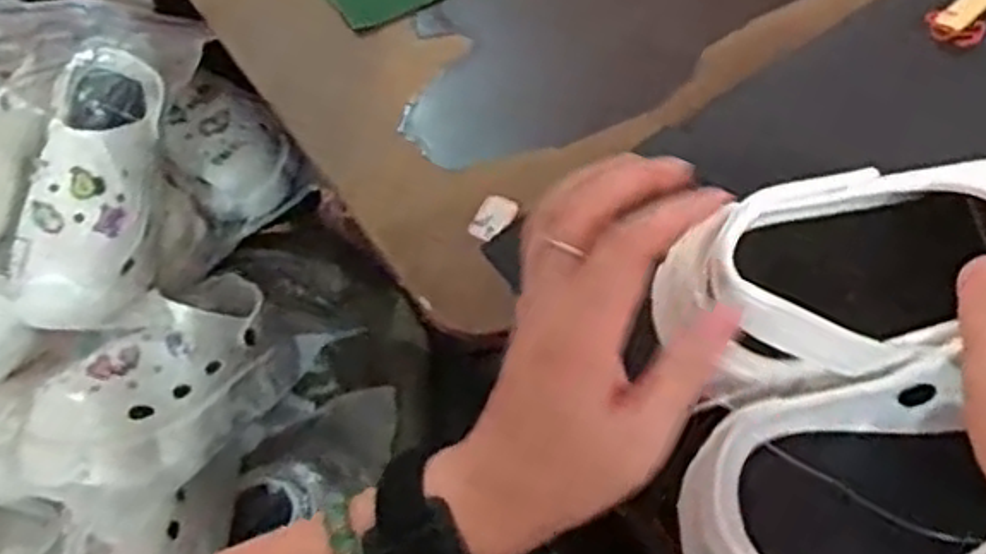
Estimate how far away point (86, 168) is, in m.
0.771
